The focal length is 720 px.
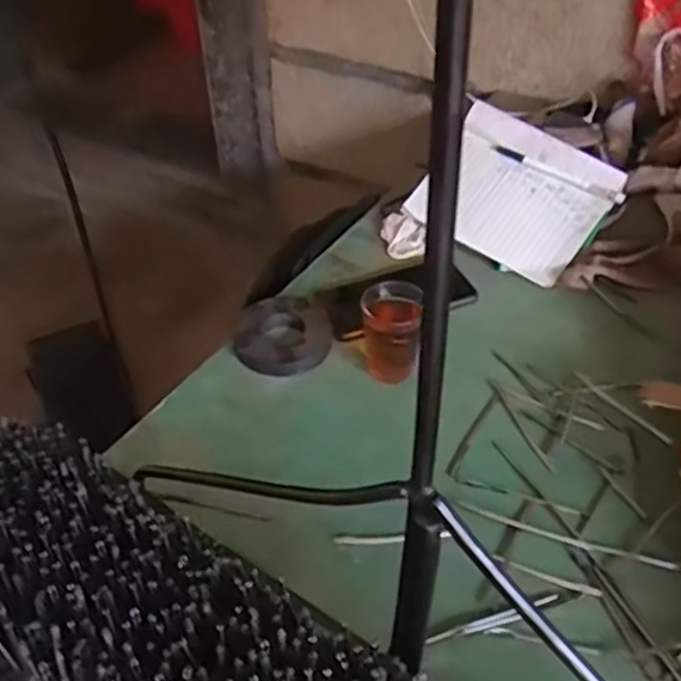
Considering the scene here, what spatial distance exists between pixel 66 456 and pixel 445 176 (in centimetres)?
35.0

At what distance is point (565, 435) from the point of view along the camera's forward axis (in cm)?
62.6

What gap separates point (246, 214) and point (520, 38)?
763mm

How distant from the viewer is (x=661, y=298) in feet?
2.495

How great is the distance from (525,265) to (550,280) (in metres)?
0.032

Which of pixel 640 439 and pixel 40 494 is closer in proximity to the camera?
pixel 40 494

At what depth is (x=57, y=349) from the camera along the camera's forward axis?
1559mm

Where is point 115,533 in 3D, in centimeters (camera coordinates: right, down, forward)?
(-13.0, 11.2, 41.6)

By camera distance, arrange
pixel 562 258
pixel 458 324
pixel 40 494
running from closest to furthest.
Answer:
pixel 40 494
pixel 458 324
pixel 562 258

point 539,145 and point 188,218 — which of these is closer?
point 539,145

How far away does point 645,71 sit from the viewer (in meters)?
0.971

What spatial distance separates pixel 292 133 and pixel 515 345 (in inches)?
36.17

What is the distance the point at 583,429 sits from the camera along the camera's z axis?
63.0cm

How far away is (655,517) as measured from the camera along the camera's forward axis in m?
0.564

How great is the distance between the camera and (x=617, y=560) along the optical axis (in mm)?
540

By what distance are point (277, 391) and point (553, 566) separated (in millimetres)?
281

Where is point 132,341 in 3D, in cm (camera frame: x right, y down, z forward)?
(-49.7, 0.1, 171.2)

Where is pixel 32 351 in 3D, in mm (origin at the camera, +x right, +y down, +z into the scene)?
(-659, 24, 1540)

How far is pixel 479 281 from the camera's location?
77.8 centimetres

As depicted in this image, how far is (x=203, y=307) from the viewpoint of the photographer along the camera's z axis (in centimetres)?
172.9

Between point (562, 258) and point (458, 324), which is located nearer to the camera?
point (458, 324)

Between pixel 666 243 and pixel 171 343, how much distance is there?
4.008 ft

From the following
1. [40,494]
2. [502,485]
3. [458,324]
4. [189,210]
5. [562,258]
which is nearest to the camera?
[40,494]
